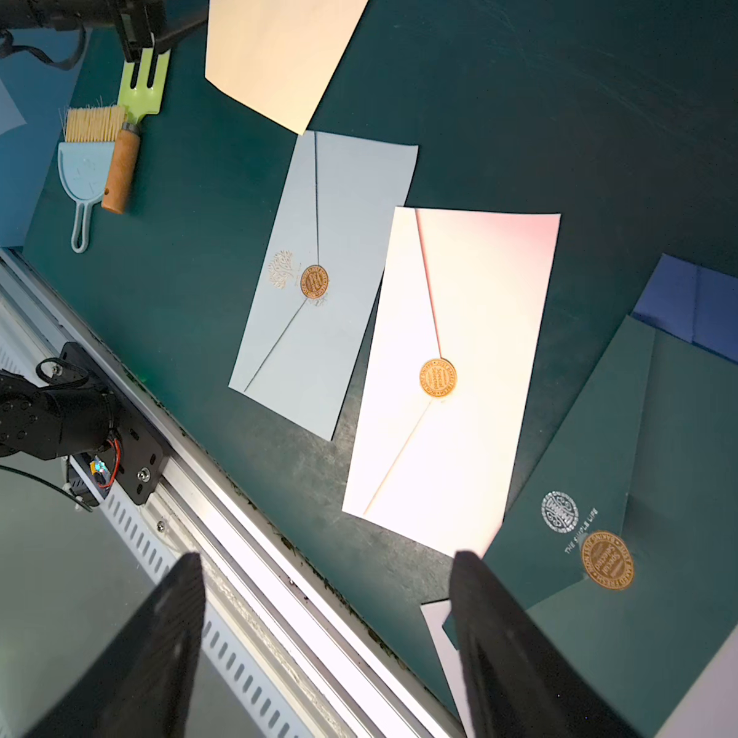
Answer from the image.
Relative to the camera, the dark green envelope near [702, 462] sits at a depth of 22 cm.
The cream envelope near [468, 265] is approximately 11 cm in width.
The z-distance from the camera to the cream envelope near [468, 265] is 29 cm.
